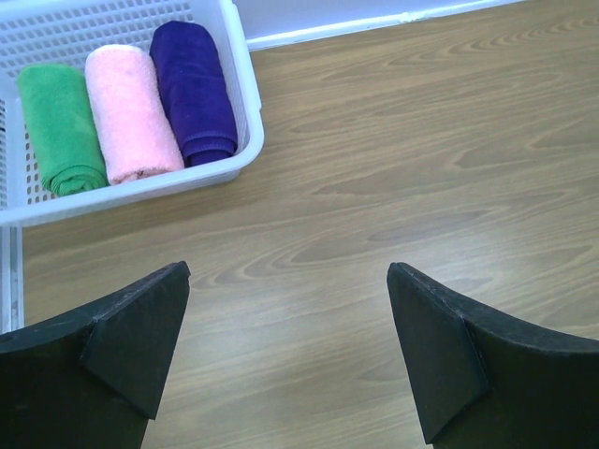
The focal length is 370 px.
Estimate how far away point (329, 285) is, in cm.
42.4
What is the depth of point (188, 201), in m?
0.452
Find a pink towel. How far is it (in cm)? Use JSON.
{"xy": [138, 144], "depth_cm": 38.1}
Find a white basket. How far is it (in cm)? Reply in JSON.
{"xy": [49, 30], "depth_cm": 43.3}
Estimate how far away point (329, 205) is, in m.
0.452
